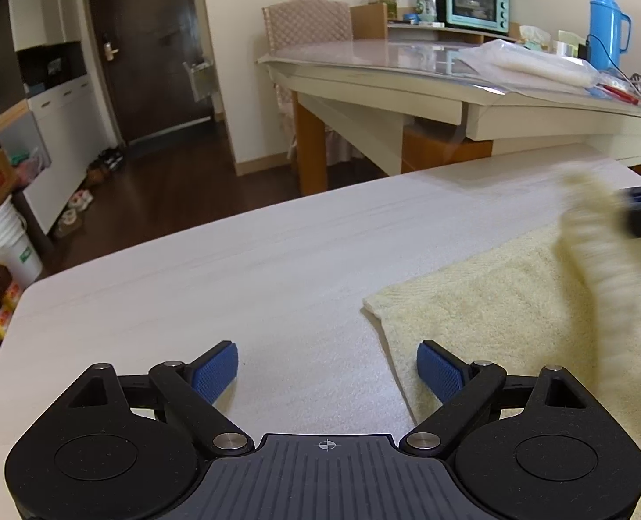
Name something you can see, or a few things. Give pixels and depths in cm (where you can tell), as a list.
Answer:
- blue flask (608, 26)
- white bucket (6, 249)
- pale yellow towel (500, 302): 17.9 cm
- chair (308, 30): 126.8 cm
- white table (238, 275): 22.2 cm

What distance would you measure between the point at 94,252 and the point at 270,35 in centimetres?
137.1

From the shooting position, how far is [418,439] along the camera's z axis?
0.195 feet

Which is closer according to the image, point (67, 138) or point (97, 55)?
point (67, 138)

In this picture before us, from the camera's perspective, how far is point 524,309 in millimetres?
172

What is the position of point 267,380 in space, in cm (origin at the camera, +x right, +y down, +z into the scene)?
(-2.7, 6.1, 15.8)

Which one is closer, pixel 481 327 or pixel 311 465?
pixel 311 465

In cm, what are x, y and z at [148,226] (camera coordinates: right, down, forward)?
(-88.7, -17.5, 152.6)

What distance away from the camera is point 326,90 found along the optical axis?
39.4 cm

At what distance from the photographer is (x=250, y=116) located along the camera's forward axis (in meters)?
1.61

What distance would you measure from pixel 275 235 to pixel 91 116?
9.704 feet

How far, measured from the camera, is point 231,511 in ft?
0.13

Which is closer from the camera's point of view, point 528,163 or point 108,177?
point 528,163

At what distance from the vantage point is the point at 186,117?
8.813 feet

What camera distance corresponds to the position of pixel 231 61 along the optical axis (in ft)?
4.54

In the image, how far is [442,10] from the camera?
121.7 centimetres

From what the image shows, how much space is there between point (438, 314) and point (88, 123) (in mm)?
2988

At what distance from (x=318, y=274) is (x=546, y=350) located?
151 millimetres
